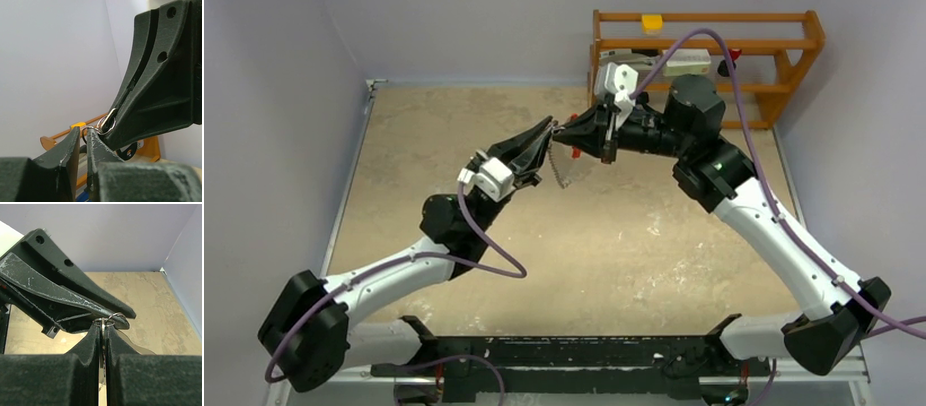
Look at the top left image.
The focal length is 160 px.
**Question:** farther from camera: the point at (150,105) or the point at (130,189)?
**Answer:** The point at (150,105).

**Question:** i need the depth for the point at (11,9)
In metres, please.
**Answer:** 0.56 metres.

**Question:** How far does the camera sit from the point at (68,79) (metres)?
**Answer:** 0.71 metres.

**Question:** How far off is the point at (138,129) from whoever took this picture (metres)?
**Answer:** 0.14 metres.

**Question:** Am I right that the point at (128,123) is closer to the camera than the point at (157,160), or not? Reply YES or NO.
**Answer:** YES.

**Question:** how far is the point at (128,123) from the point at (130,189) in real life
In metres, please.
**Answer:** 0.11 metres.

